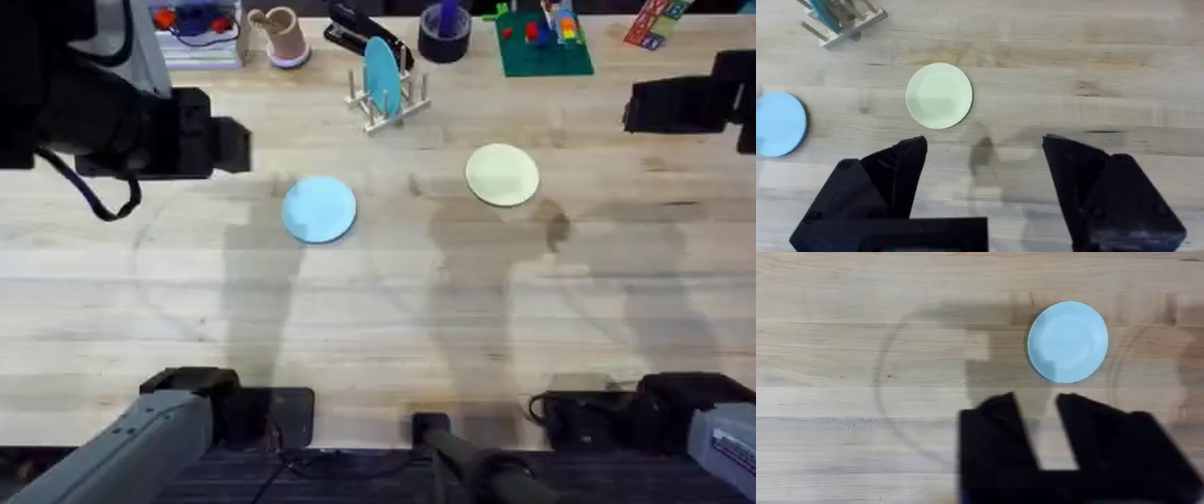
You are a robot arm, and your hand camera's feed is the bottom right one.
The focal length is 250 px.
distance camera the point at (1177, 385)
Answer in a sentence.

That's 38.3 cm.

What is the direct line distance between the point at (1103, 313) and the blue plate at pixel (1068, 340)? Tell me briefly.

Looks like 6.3 cm.

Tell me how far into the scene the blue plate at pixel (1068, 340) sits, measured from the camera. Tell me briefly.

36.4 cm from the camera.

